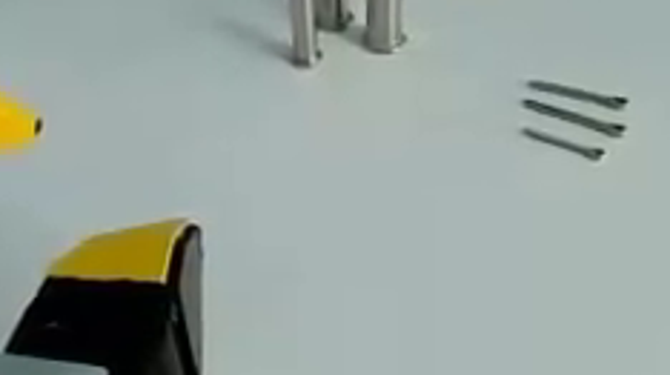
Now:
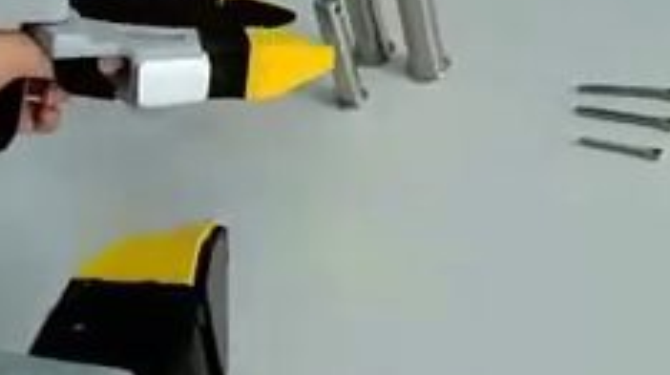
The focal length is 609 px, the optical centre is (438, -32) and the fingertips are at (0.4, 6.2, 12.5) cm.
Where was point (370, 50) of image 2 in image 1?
[329, 15]
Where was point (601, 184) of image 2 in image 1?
[543, 177]
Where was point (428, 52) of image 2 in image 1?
[386, 26]
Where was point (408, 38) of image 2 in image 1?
[369, 9]
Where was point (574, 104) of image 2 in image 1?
[522, 97]
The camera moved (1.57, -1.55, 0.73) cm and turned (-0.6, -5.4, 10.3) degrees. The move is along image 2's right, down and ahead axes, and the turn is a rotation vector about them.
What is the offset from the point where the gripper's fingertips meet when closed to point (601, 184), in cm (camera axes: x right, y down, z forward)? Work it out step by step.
Same point in image 1: (543, 177)
Lens distortion: too large to triangulate
Depth: about 23.7 cm
Right of the camera: about 6.8 cm
Down from the camera: about 9.1 cm
From the fingertips = (right, down, depth) - fingertips = (6.8, 9.1, 23.7) - (0.4, 6.2, 12.5) = (6.4, 2.9, 11.2) cm
Between the fingers? no
